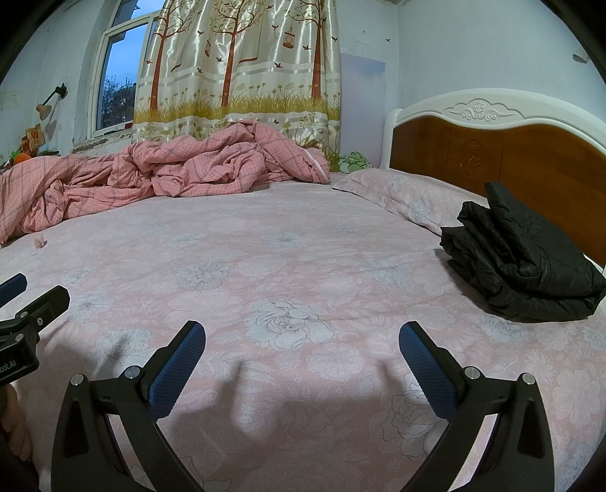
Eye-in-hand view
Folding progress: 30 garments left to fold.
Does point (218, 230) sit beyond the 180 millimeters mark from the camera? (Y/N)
Y.
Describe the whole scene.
A bed with a pale pink floral sheet fills most of the view, with a rumpled pink checked cover along its far left side and a folded black padded item near the pillow. The headboard is brown with a carved white frame, and a curtain with a tree pattern hangs by the window. Dark gripper jaws with blue pads are visible at the bottom of the picture.
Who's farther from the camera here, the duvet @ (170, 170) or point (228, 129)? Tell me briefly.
That's point (228, 129).
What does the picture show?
It shows a bed in a bedroom with a folded black padded item and a rumpled pink cover on it, seen from behind a gripper.
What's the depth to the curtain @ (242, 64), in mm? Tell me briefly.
It's roughly 916 millimeters from the lens.
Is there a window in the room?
Yes, there is a window beside the curtain.
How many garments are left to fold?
There are 30 garments left to fold.
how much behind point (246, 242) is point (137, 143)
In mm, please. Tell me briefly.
The gap is 222 millimeters.
